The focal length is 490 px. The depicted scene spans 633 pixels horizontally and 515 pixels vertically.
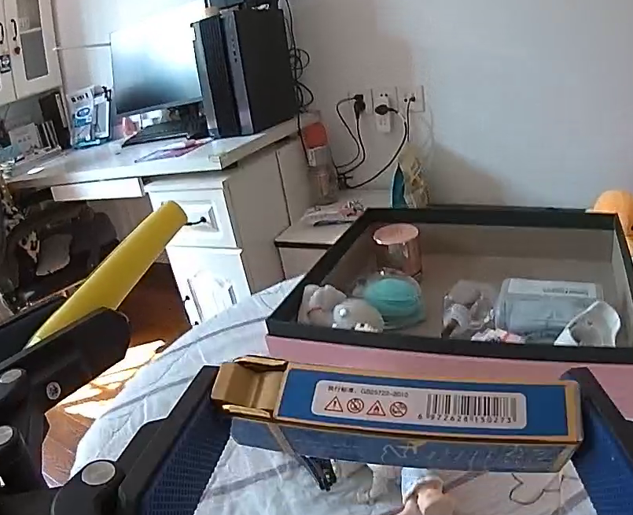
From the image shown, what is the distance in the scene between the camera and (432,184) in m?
1.559

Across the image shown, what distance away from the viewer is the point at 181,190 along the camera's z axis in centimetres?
130.5

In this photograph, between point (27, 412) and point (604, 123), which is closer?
point (27, 412)

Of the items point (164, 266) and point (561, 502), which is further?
point (164, 266)

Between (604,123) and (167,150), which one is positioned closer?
(604,123)

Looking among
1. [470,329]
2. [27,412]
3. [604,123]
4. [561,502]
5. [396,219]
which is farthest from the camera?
[604,123]

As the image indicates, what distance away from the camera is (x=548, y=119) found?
1.297m

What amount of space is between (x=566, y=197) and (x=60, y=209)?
1795 mm

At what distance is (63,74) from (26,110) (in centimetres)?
27.7

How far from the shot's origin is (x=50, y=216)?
5.451ft

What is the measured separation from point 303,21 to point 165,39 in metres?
0.526

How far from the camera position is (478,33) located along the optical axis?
128.3 centimetres

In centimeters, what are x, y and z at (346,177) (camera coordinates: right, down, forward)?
(10.1, -27.5, 166.2)

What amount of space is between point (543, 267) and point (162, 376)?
0.396 meters

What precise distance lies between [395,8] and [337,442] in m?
1.522

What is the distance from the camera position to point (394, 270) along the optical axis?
1.517 feet

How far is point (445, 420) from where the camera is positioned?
3.60 inches

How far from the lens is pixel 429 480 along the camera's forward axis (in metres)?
0.238

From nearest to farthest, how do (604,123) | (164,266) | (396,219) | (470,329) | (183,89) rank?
1. (470,329)
2. (396,219)
3. (604,123)
4. (183,89)
5. (164,266)

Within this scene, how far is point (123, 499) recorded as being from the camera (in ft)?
0.228

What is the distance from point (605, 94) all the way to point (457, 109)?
0.466 metres

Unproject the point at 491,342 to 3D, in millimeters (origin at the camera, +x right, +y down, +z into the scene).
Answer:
(112, 56, 297)

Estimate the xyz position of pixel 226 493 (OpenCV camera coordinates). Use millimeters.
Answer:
(-64, 155, 292)
